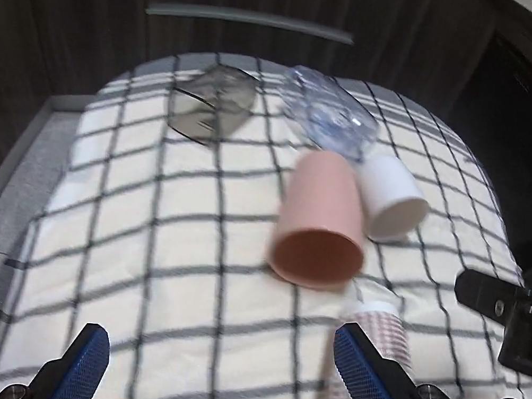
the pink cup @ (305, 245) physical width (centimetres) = 6
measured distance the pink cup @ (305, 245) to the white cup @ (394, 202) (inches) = 4
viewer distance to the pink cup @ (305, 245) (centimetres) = 26
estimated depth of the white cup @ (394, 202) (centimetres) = 25
